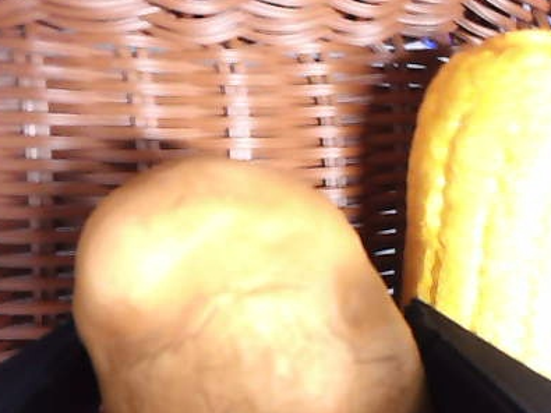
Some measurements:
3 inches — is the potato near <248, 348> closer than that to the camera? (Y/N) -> N
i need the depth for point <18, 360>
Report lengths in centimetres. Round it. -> approx. 10 centimetres
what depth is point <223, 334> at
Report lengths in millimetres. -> approx. 95 millimetres
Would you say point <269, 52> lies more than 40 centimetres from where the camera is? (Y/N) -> N
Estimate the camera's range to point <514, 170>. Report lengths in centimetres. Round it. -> approx. 15 centimetres
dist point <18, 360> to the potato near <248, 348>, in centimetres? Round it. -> approx. 4 centimetres
